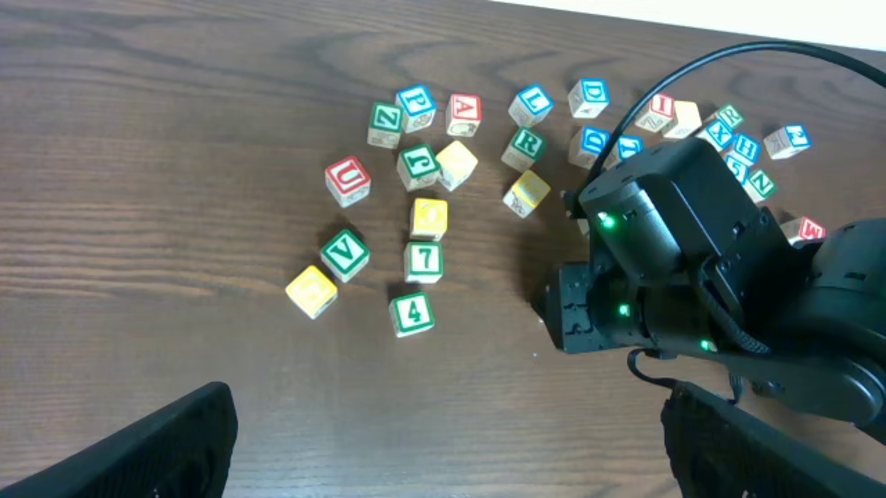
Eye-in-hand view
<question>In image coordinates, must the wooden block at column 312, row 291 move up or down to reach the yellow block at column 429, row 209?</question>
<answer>Up.</answer>
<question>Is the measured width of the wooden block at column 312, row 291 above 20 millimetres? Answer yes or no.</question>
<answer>Yes.</answer>
